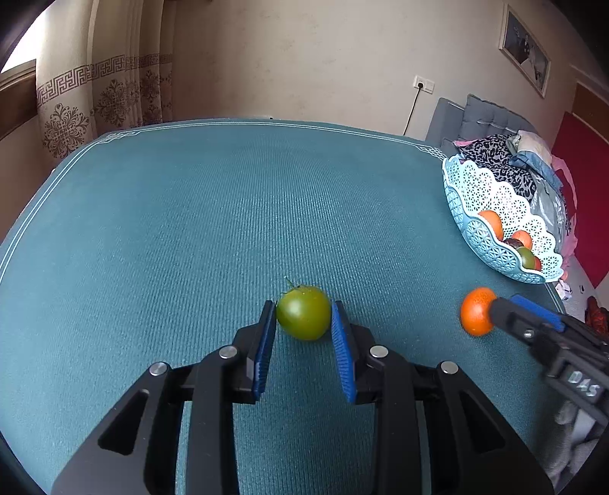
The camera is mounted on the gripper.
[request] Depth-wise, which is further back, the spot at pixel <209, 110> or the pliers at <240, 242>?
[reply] The camera can't see the pliers from here.
[request] Where along the depth axis is the round green tomato at <303, 312>, counting from the camera?
[reply] around 11.7 centimeters
[request] How far off is the spot at pixel <445, 210> from whoever took this picture?
[reply] around 27.3 centimeters
[request] What is the depth value of the spot at pixel <279, 99>?
[reply] around 114.8 centimeters
